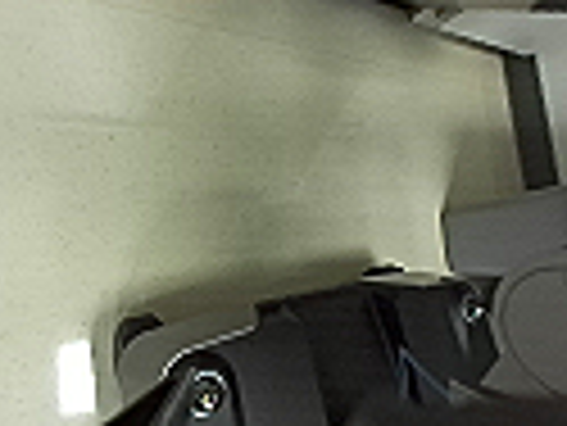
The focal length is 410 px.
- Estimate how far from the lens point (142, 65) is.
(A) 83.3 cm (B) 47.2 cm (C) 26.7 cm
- (A) 83.3 cm
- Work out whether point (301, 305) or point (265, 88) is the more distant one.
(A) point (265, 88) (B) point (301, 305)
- (A) point (265, 88)
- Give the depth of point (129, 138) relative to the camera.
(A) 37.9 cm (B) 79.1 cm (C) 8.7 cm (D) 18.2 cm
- (B) 79.1 cm
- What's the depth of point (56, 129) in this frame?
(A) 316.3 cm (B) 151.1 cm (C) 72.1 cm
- (C) 72.1 cm
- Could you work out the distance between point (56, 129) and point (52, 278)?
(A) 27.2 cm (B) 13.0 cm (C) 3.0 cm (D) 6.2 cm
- (A) 27.2 cm
